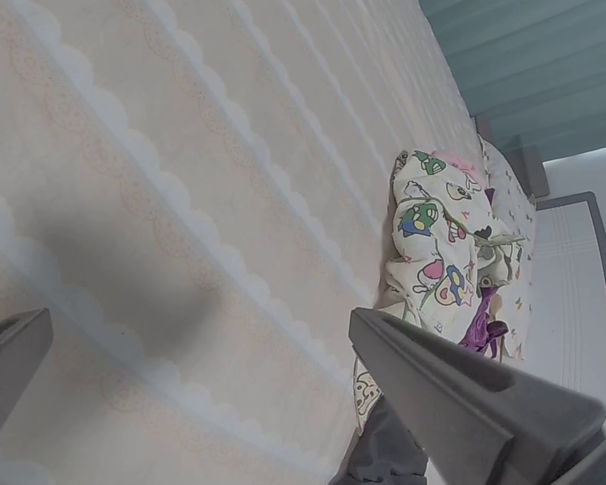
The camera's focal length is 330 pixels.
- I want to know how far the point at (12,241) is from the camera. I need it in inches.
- approximately 3.8 in
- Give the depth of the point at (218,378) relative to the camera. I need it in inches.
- approximately 7.3 in
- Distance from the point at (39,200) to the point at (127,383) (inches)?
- approximately 3.8 in
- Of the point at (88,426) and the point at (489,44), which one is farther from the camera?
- the point at (489,44)
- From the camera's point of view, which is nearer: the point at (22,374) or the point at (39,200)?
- the point at (22,374)
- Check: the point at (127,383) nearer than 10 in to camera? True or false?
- true
